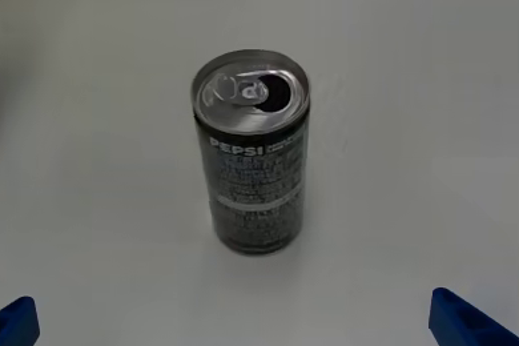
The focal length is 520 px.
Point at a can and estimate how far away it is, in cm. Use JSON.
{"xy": [253, 124], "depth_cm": 21.6}
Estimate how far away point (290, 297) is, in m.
0.274
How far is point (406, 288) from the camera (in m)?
0.273
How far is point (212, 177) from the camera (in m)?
0.248
